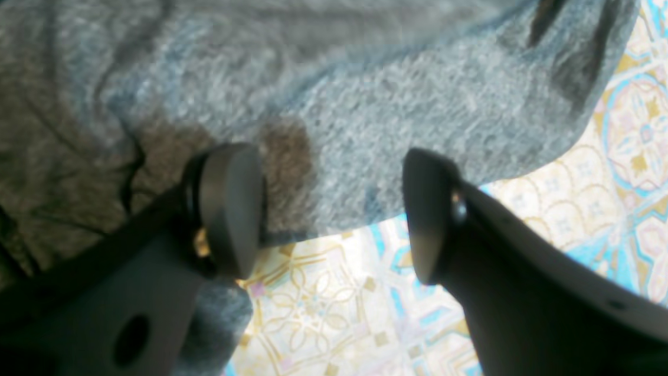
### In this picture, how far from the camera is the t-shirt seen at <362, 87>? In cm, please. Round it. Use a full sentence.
The t-shirt seen at <362, 87> is at a depth of 16 cm.

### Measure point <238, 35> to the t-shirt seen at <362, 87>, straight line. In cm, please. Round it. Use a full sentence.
The actual distance between point <238, 35> and the t-shirt seen at <362, 87> is close to 6 cm.

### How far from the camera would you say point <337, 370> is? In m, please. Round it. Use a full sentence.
In this image, the depth of point <337, 370> is roughly 0.18 m.

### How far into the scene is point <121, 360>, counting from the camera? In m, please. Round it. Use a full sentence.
The distance between the lens and point <121, 360> is 0.06 m.

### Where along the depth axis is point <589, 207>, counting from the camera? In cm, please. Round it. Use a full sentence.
From the viewpoint of this photo, point <589, 207> is 22 cm away.

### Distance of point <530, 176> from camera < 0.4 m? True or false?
True

